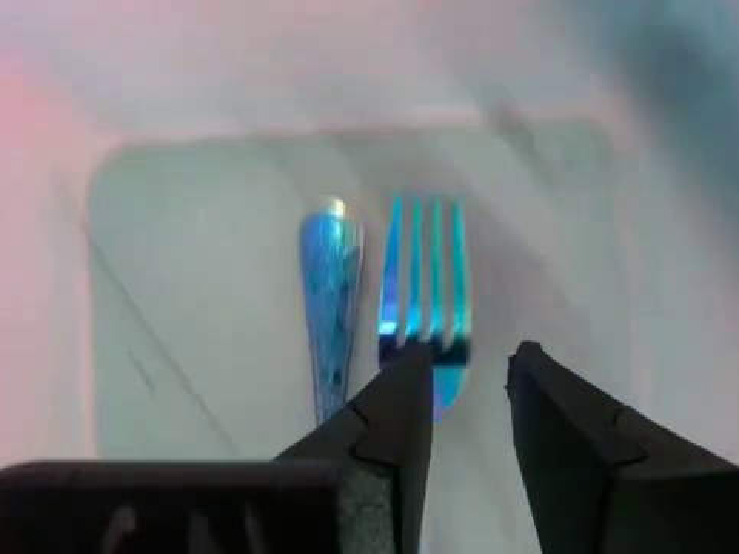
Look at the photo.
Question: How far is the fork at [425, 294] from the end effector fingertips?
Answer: roughly 0.042 m

